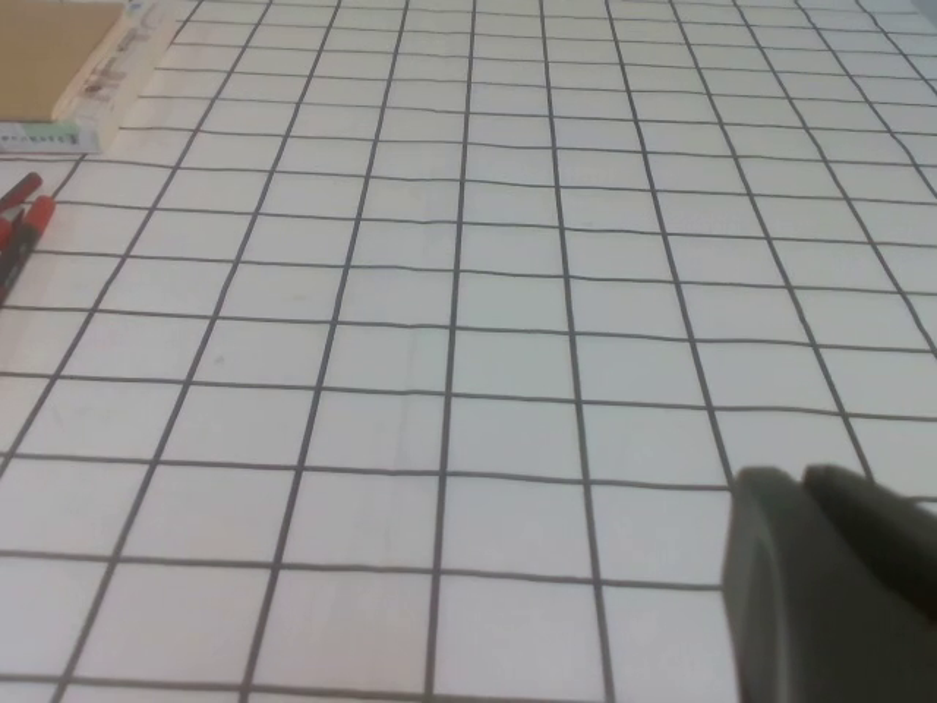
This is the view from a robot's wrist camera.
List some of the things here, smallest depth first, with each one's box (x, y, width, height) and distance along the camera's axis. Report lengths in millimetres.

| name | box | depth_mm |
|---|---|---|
| white book | [0, 0, 176, 154] | 456 |
| brown notepad | [0, 0, 127, 122] | 492 |

